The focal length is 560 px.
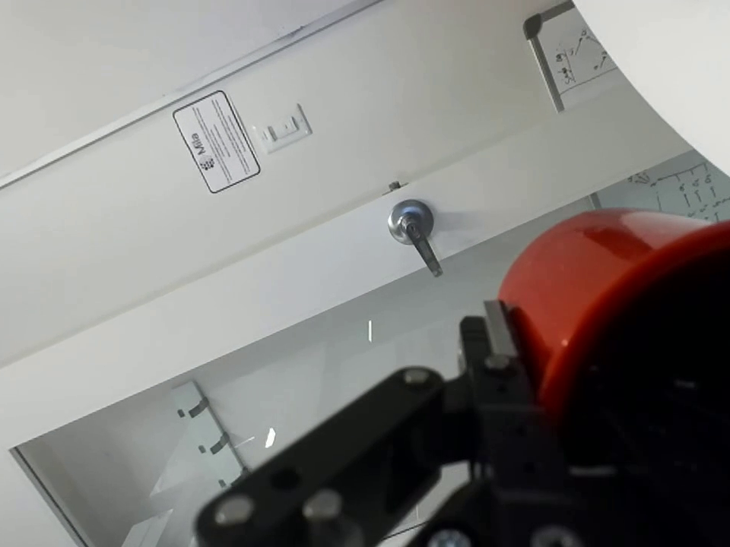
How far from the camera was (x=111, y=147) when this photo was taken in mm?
1442

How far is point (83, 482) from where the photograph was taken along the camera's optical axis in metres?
1.72

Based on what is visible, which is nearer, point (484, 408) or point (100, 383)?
point (484, 408)

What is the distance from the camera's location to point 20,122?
1441 mm

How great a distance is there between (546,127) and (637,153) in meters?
0.21

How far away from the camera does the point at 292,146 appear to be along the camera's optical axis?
55.35 inches

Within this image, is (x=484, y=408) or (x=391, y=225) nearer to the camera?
(x=484, y=408)

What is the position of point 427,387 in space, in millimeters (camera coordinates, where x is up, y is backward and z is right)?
(-24, -117, 13)

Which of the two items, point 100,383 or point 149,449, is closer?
point 100,383

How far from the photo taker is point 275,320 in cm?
130.3

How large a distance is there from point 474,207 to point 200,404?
966mm

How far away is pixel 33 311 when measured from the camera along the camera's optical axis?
5.109ft

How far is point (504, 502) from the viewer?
0.260ft

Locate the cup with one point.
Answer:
(566, 265)

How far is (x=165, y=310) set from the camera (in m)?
1.32

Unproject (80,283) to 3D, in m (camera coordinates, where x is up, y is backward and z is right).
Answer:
(-0.027, -1.530, -0.745)

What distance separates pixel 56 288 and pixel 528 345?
5.382 feet

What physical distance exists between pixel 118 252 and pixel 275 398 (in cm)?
57.4
